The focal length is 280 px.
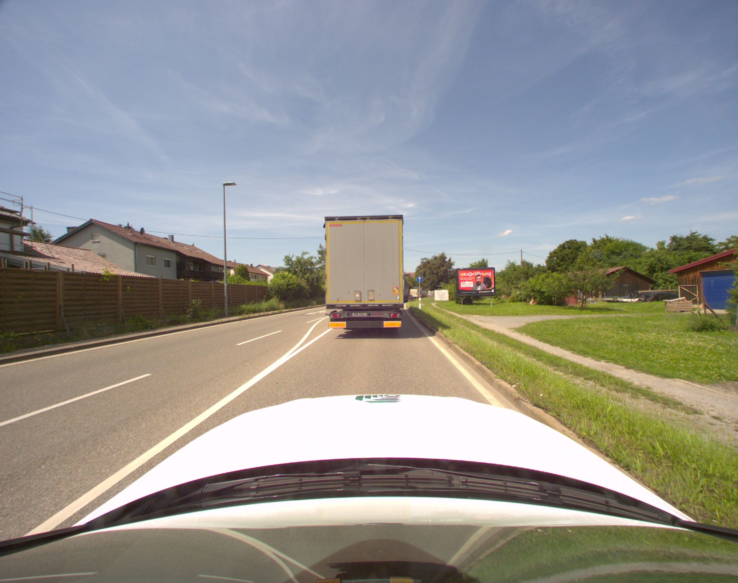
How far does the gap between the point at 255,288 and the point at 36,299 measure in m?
13.7

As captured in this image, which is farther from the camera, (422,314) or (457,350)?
(422,314)

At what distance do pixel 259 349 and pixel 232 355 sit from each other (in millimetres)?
847

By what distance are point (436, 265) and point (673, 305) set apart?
31.5 metres

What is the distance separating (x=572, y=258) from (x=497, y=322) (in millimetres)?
56697

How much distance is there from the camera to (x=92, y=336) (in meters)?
9.03

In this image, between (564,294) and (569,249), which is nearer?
(564,294)

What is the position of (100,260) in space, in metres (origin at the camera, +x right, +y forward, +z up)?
(-26.21, 26.50, 2.79)

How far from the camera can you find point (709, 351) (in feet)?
24.3

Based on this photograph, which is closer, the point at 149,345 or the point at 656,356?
the point at 656,356

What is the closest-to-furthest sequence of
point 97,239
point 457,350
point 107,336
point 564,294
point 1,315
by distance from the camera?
point 457,350, point 1,315, point 107,336, point 564,294, point 97,239

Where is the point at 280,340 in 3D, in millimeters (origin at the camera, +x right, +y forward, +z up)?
(-3092, 9056, -1639)

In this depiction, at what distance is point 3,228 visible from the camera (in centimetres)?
1931

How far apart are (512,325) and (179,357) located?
14777 mm

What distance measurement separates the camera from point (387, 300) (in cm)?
905

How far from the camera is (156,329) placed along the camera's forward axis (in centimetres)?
1116

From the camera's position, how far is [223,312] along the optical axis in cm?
1682

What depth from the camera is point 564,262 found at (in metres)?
60.1

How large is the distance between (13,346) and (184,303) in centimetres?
672

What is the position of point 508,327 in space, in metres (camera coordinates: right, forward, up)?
(6.84, 14.01, -1.87)

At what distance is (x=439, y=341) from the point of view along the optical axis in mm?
8369

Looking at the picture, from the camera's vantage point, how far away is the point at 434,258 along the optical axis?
52894mm

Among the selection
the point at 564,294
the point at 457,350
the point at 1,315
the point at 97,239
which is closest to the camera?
the point at 457,350
